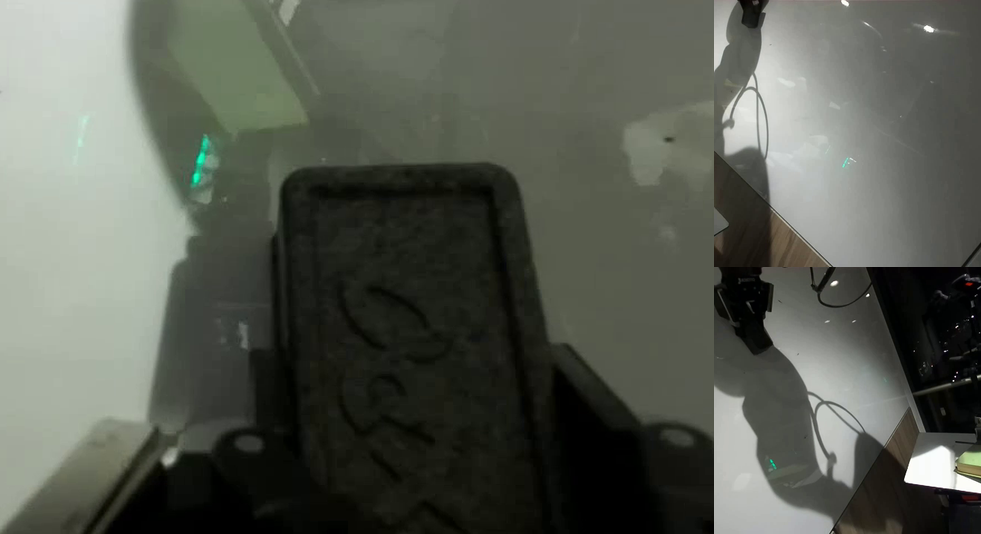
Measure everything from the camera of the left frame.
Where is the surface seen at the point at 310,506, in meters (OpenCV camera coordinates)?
(-0.006, 0.029, 0.098)

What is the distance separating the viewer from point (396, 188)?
172 millimetres

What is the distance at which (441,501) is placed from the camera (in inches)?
5.56

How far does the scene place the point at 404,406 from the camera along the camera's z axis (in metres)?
0.149

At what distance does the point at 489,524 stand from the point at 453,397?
2.4cm

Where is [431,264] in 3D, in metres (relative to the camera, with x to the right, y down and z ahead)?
(0.015, 0.000, 0.166)

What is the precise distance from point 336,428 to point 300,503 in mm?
46

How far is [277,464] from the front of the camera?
0.376 feet

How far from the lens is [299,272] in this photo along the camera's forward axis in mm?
161

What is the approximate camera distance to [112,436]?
0.379 feet

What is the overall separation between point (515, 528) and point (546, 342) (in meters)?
0.038

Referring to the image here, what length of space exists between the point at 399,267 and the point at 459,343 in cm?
2.0

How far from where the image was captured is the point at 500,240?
171 millimetres

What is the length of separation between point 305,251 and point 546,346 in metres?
0.049

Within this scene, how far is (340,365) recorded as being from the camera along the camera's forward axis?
153 millimetres

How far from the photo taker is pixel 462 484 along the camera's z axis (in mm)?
143

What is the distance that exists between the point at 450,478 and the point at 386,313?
0.034m

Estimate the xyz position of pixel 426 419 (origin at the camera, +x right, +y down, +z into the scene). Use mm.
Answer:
(12, 28, 149)
